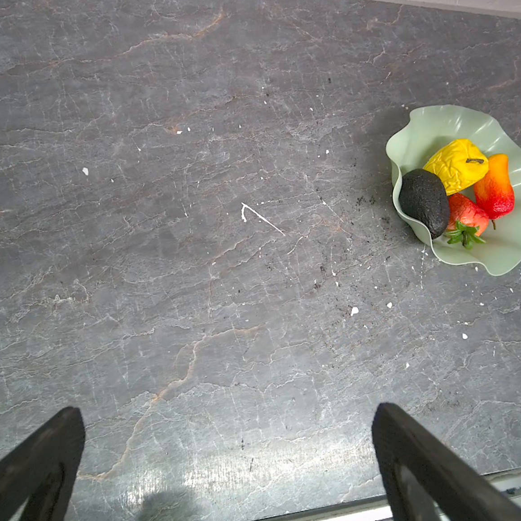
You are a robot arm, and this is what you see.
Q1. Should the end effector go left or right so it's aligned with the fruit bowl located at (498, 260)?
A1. right

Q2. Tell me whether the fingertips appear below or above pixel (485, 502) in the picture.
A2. above

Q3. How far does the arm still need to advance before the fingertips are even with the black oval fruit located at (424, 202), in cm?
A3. 31.8cm

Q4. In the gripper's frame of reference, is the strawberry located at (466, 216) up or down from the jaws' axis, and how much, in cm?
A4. down: 4.5cm

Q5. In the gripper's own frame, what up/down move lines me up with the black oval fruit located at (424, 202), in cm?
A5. down: 2.8cm

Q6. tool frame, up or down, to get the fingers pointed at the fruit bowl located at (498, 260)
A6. down

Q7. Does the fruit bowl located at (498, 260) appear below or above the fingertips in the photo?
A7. above

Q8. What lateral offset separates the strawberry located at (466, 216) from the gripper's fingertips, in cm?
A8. right: 31.4cm

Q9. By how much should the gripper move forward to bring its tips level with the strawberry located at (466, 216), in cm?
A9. 31.6cm

